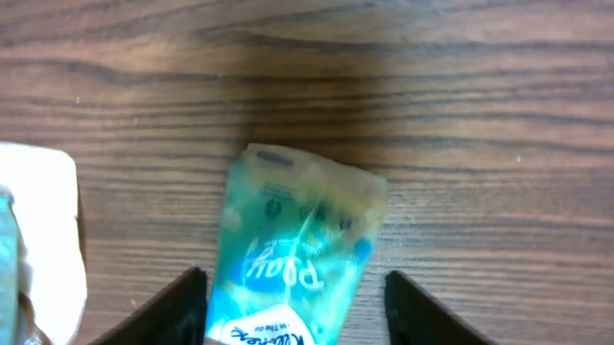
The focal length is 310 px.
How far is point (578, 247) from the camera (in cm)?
11.6
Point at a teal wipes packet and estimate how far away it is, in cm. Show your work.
Location: (303, 215)
Edges: (219, 239), (364, 264)
Apparent size = √((364 - 219)² + (264 - 239)²) = 147 px
Real size ≈ 4.6 cm
Distance from the camera = focal length · real size / apparent size = 310 · 4.6 / 147 = 9.7 cm
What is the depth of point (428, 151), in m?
0.109
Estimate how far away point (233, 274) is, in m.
0.095
